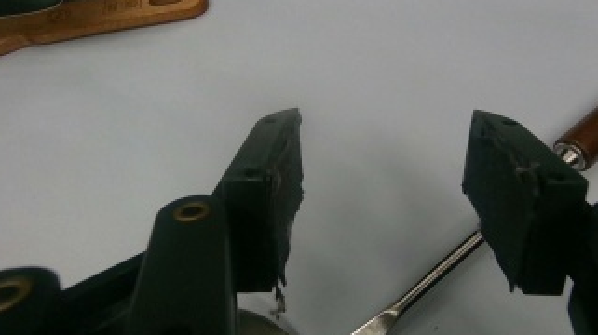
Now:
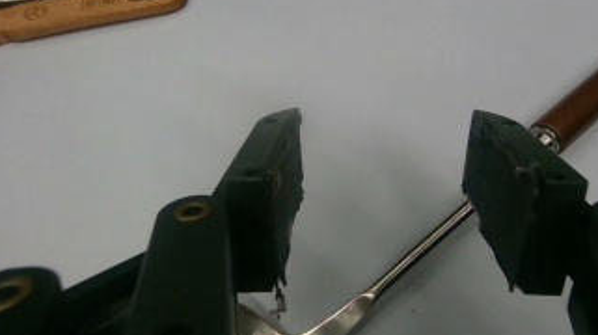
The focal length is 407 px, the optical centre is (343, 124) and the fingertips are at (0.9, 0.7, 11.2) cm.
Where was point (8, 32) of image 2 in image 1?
[32, 35]
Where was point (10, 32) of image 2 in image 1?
[33, 35]
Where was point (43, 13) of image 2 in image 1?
[66, 17]
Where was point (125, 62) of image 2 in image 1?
[146, 67]
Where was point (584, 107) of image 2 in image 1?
out of view
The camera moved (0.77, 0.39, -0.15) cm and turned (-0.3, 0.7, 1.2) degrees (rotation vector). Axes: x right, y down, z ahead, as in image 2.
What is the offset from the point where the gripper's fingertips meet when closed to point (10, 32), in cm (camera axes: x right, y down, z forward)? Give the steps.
Same point in image 1: (33, 35)
Lens distortion: small
Without the rotation = (33, 35) rotated by (0.3, -0.7, -1.2) degrees = (23, 39)
Parallax in x = 23 - 10 = 13 px
Pixels from centre = 23 - 343 = -320 px
Depth = (focal length * move right - pixels from centre * move ahead) / parallax = (407 * 0.77 - (-320) * (-0.15)) / 13 = (313.39 - 48) / 13 = 265.39 / 13 = 20.4 cm
Right of the camera: about -16.9 cm
Down from the camera: about -4.7 cm
Offset = (right, down, depth) - fingertips = (-16.9, -4.7, 20.4) - (0.9, 0.7, 11.2) = (-17.8, -5.4, 9.2) cm
Between the fingers? no
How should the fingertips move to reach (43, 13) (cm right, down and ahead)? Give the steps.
Same point in image 1: (66, 17)
Lens distortion: small
Without the rotation = (66, 17) rotated by (0.3, -0.7, -1.2) degrees = (56, 20)
Parallax in x = 56 - 43 = 13 px
Pixels from centre = 56 - 343 = -287 px
Depth = (focal length * move right - pixels from centre * move ahead) / parallax = (407 * 0.77 - (-287) * (-0.15)) / 13 = (313.39 - 43.05) / 13 = 270.34 / 13 = 20.8 cm
Right of the camera: about -15.5 cm
Down from the camera: about -5.7 cm
Offset = (right, down, depth) - fingertips = (-15.5, -5.7, 20.8) - (0.9, 0.7, 11.2) = (-16.4, -6.4, 9.6) cm
Between the fingers? no
